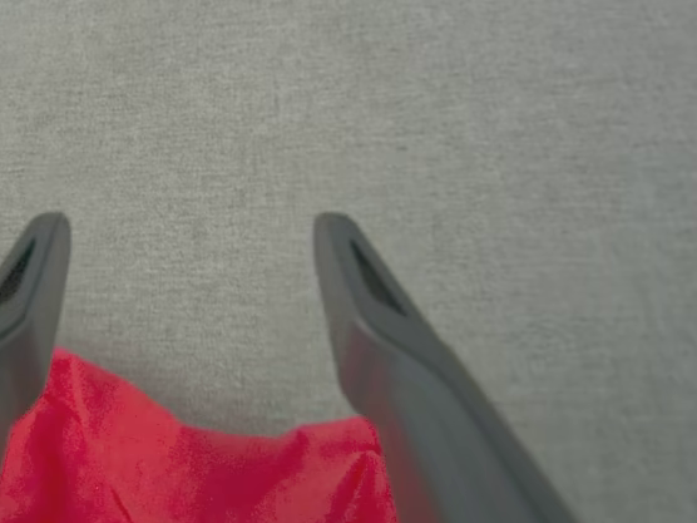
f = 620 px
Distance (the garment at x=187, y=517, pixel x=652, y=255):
0.164 metres
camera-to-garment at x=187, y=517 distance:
0.158 metres
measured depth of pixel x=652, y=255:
0.223 metres
